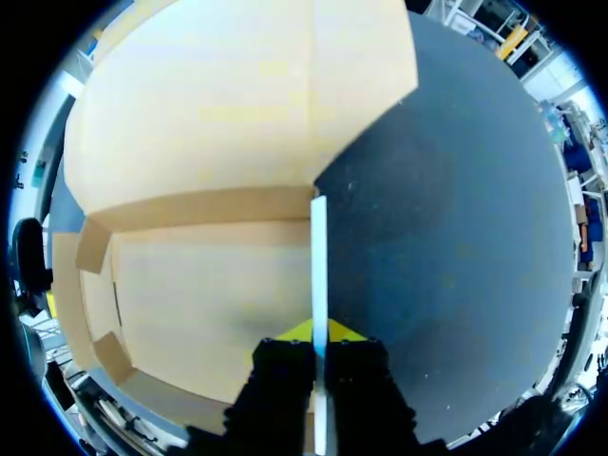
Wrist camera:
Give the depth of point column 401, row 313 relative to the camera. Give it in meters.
0.111 m.
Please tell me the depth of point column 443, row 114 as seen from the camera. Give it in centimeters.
11.9 cm.
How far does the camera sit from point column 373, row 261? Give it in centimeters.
11.2 cm.
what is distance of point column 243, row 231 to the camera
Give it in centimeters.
11.9 cm.
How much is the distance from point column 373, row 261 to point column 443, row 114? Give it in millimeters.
144 mm.
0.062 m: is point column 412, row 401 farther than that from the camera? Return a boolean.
True
